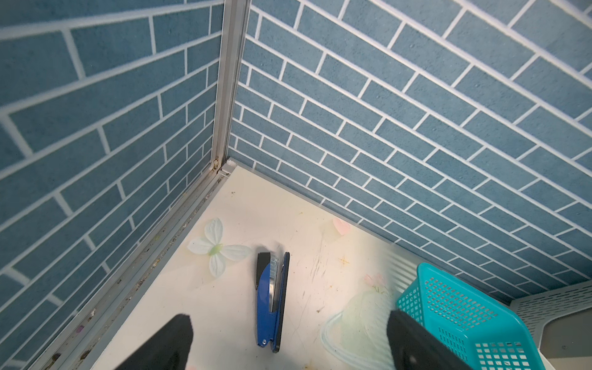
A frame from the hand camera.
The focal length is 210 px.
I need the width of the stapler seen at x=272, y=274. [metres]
0.048
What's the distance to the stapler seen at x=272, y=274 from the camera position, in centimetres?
38.6
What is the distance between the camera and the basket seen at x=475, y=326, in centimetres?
45.9
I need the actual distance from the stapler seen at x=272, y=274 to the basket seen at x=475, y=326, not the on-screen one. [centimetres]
47.4
